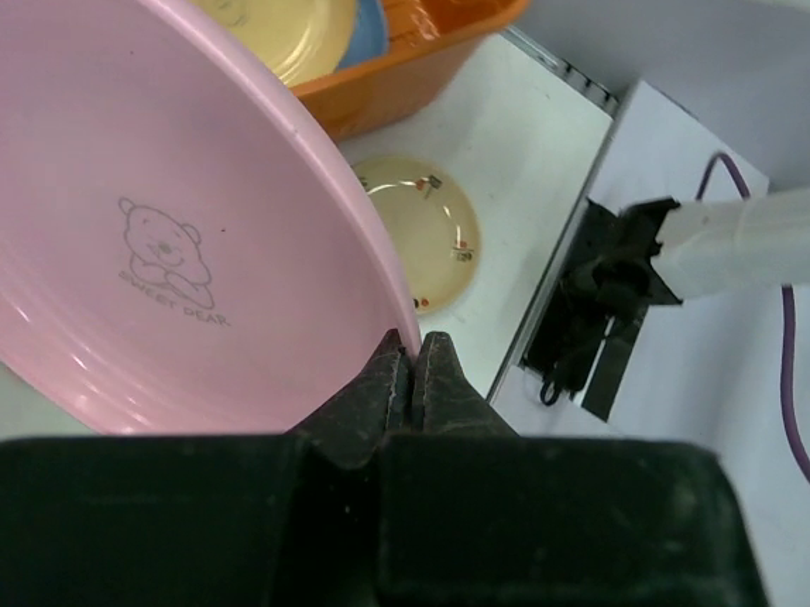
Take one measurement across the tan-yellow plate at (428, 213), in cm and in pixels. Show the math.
Physical size ~ 14.1 cm
Edges: (399, 156), (459, 292)
Size in pixels = sqrt((459 - 399)**2 + (292 - 156)**2) = 149 px
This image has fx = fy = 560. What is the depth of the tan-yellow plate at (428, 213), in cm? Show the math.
Depth = focal length * physical size / size in pixels = 560 * 14.1 / 149 = 53.0 cm
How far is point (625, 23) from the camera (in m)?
0.61
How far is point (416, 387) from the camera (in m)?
0.10
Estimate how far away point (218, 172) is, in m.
0.15
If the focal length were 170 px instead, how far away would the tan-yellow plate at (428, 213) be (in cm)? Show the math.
Depth = focal length * physical size / size in pixels = 170 * 14.1 / 149 = 16.1 cm
